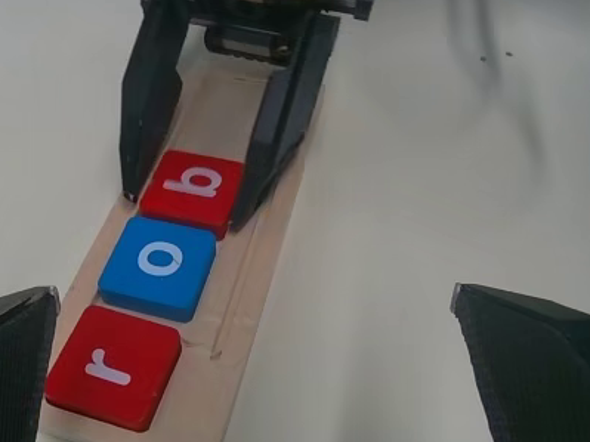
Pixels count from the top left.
The vector from the blue tile at (158, 265) to the long pale wooden tray at (218, 108) has a length of eight centimetres.
Comparing the red tile at (113, 368) and the long pale wooden tray at (218, 108), the smaller distance from the camera belongs to the red tile.
The breadth of the blue tile at (158, 265) is about three centimetres.
The span of the red tile at (113, 368) from edge to edge is three centimetres.
